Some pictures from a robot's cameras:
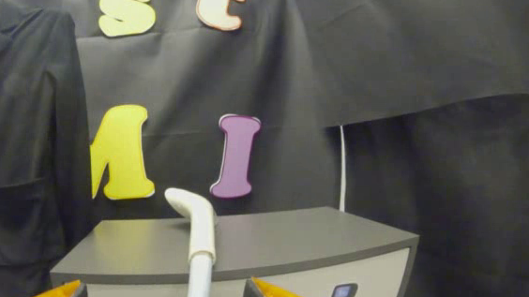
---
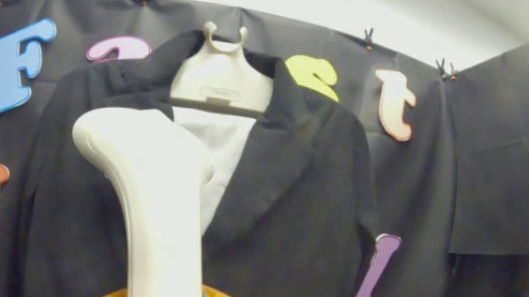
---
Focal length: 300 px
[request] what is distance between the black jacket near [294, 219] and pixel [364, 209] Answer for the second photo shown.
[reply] 100mm
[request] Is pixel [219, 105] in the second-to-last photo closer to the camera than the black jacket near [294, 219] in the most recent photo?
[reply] no
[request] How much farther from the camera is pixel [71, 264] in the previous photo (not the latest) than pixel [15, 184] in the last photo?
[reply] 72mm
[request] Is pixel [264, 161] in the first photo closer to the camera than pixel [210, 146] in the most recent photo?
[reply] no
